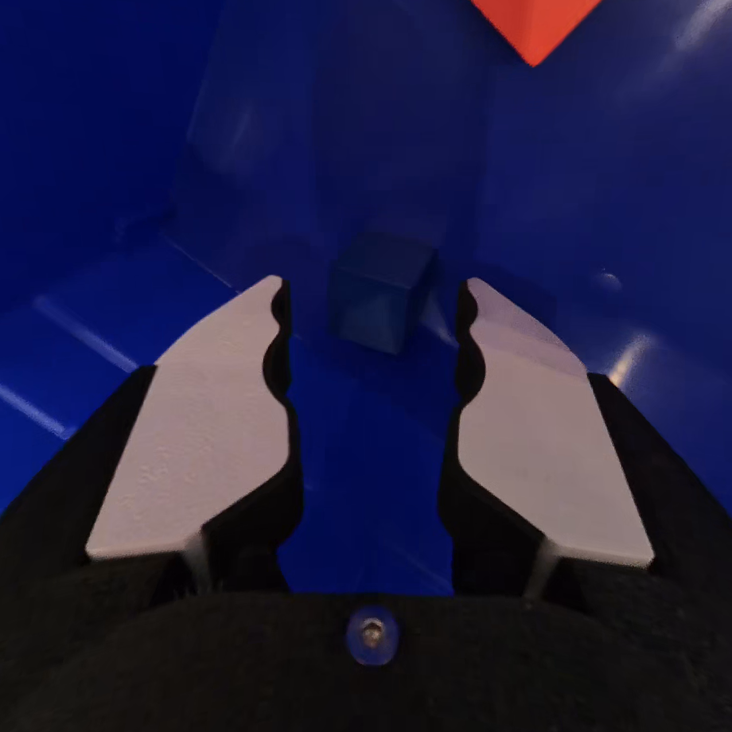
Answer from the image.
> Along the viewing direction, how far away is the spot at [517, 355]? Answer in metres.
Depth: 0.097 m.
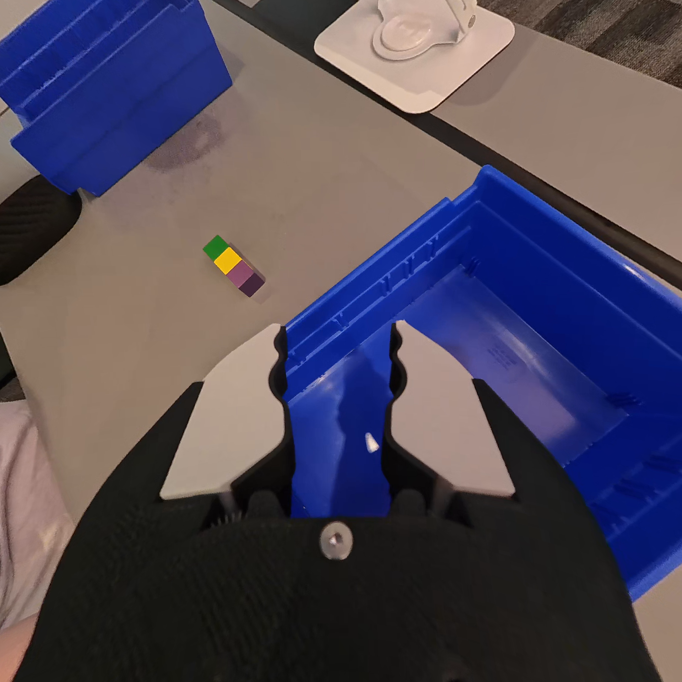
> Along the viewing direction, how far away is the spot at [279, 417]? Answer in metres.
Depth: 0.080 m.
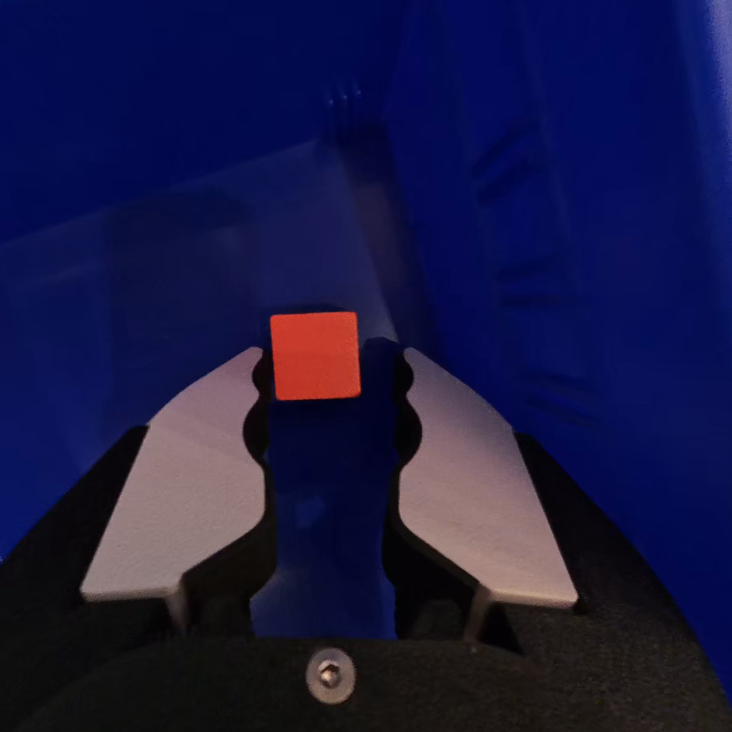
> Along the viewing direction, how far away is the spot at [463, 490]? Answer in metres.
Depth: 0.080 m.
